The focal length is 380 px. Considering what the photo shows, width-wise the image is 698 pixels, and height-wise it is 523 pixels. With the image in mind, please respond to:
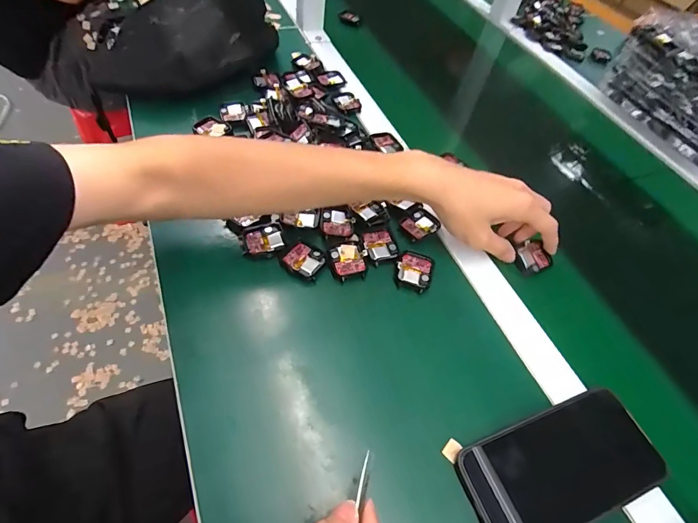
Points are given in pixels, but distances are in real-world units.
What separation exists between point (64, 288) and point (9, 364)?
23.5 cm

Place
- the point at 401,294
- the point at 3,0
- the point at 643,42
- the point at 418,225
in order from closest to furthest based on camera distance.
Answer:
the point at 401,294, the point at 418,225, the point at 643,42, the point at 3,0

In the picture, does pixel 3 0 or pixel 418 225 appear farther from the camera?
pixel 3 0

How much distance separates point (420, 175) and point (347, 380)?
0.200m

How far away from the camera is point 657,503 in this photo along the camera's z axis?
1.059 feet

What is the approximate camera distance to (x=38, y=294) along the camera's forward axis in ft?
3.623

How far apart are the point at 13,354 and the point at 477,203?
1.259m

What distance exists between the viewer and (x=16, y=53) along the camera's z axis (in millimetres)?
871

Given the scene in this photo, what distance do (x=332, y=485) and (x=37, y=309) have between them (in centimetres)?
118.0

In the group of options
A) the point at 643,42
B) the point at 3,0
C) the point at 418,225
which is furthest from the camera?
the point at 3,0

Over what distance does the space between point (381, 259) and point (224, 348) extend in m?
0.180

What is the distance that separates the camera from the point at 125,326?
1.091m

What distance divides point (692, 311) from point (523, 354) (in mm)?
611

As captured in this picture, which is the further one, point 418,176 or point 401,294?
point 401,294

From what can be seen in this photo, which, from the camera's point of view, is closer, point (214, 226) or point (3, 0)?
point (214, 226)

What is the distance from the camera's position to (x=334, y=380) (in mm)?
346

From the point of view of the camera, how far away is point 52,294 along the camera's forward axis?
1.113 metres

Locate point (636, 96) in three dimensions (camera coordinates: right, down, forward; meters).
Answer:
(0.492, -0.283, 0.652)

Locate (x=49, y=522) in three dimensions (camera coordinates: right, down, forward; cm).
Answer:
(-29.8, 25.9, 37.8)

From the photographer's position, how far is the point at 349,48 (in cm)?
79.2

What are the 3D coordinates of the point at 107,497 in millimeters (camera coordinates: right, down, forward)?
(-261, 255, 411)

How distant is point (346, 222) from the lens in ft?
1.402

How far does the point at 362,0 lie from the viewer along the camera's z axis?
1398mm
